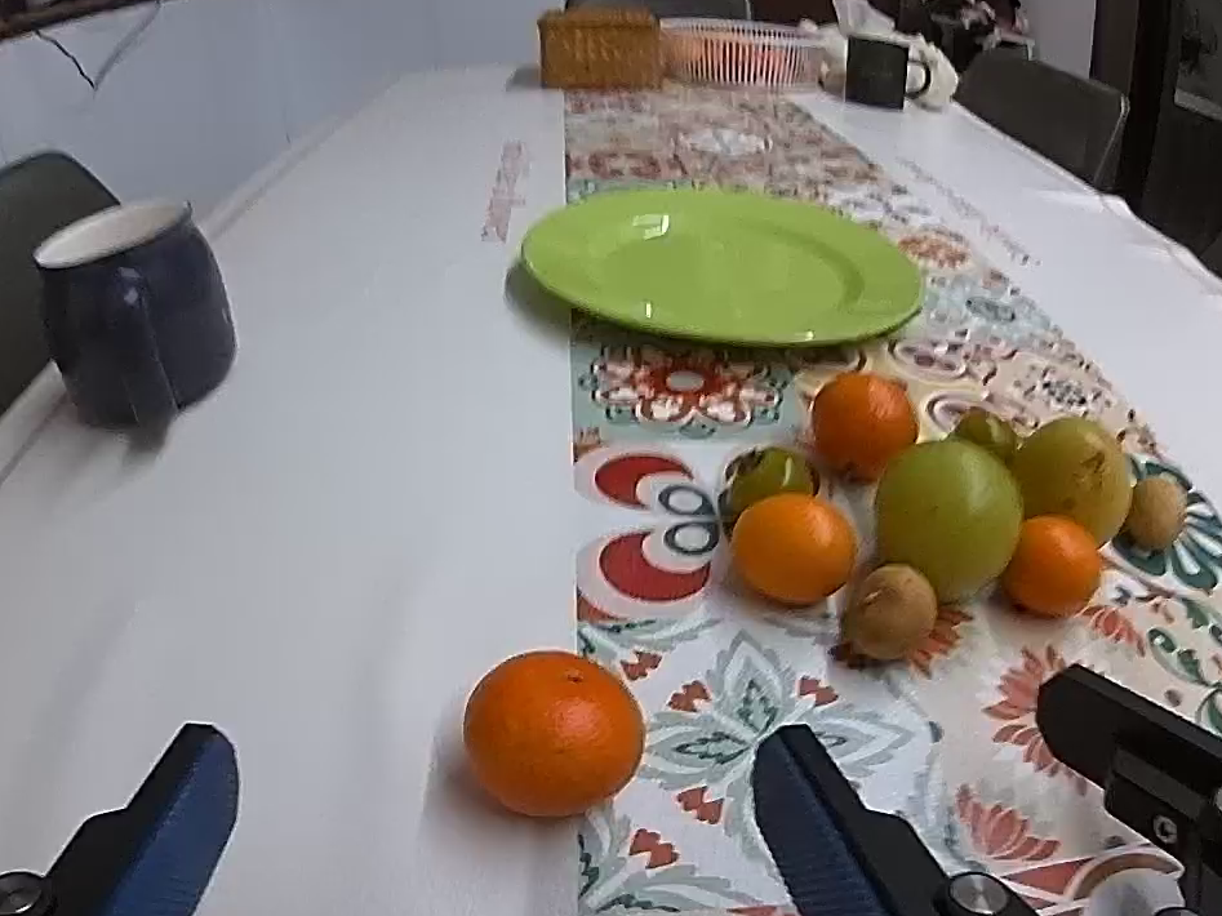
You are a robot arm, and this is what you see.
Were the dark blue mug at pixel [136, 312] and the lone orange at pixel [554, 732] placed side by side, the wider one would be the dark blue mug.
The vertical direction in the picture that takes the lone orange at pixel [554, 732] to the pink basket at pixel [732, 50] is up.
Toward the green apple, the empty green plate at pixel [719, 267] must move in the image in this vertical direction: down.
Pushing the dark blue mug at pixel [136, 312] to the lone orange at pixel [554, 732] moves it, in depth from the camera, closer
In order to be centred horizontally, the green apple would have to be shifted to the left.
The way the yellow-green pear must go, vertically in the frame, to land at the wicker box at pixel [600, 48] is up.
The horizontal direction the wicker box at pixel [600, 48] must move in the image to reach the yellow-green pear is right.
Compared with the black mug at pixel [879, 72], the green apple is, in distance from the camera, closer.
